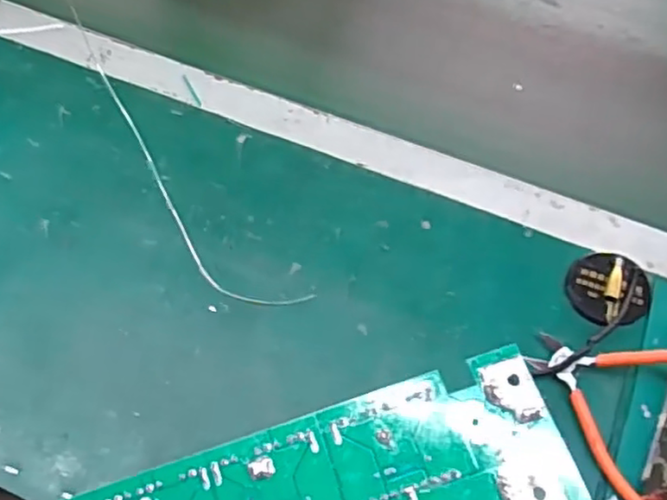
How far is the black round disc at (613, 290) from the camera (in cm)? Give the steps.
Edge pixels: (563, 290), (652, 290)
True size ≈ 7.7 cm
Size in pixels = 652 - 563 = 89 px
Focal length ≈ 640 px
Depth = focal length · true size / size in pixels = 640 · 7.7 / 89 = 55.4 cm
